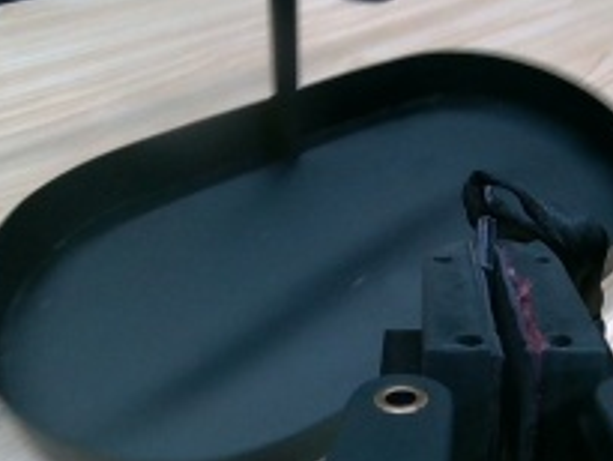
Q: Quick one: depth of the post at (282, 4)?
a. 262 millimetres
b. 376 millimetres
c. 127 millimetres
d. 183 millimetres
A: a
Q: Range to the surface at (109, 306)?
a. 267 millimetres
b. 529 millimetres
A: a
Q: What's the distance from my viewpoint to the surface at (246, 441)?
a. 226 millimetres
b. 465 millimetres
A: a
